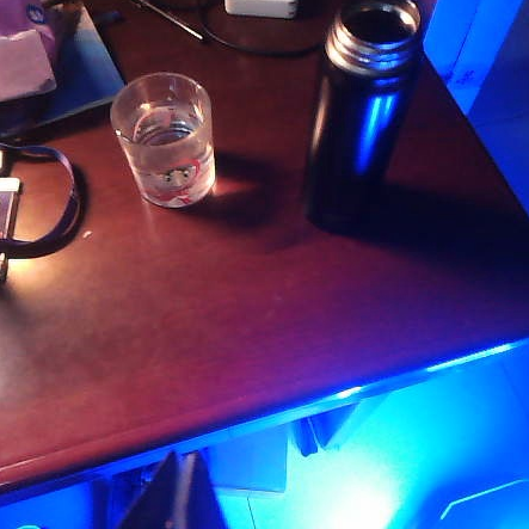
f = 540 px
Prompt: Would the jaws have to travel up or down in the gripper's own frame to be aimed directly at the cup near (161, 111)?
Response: Down

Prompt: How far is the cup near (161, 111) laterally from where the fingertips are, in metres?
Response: Left by 0.057 metres

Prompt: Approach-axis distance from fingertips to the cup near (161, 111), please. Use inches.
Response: Roughly 15.2 inches

